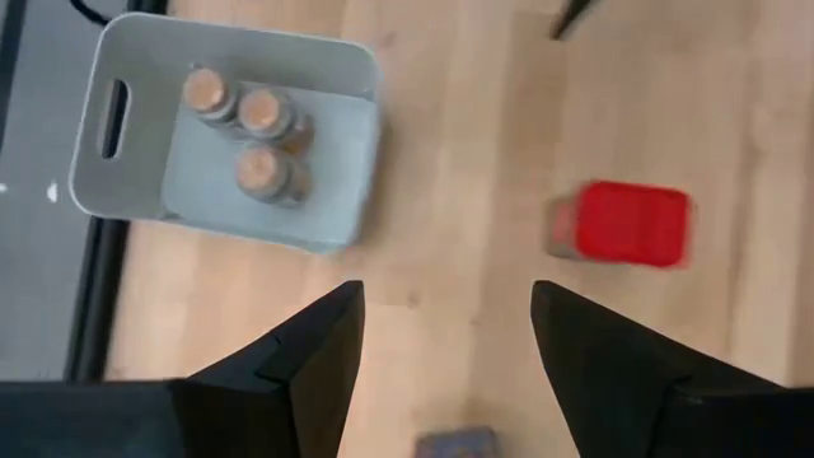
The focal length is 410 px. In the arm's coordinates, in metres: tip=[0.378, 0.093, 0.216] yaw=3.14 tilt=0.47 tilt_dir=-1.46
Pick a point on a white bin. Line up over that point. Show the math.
White bin: at (134, 167)
Going straight down, the gripper lands at: (440, 289)
Gap right in the picture ≈ -0.231 m
Gap up in the picture ≈ 0.094 m
Picture right, in the arm's axes = (cos(yaw), sin(yaw)) = (cos(3.14), sin(3.14)) = (-1.000, 0.002)
Picture up, in the arm's axes = (-sin(yaw), cos(yaw)) = (-0.002, -1.000)
Move = gap right × picture right + gap up × picture up = -0.231 × (-1.000, 0.002) + 0.094 × (-0.002, -1.000) = (0.231, -0.094) m
New position = tip + move = (0.378, 0.093) + (0.231, -0.094) = (0.609, -0.001) m
Length of the move = √(0.231² + (-0.094)²) = 0.249 m
Lined up before moving (within 0.02 m)? 0.249 ≥ 0.02, so no
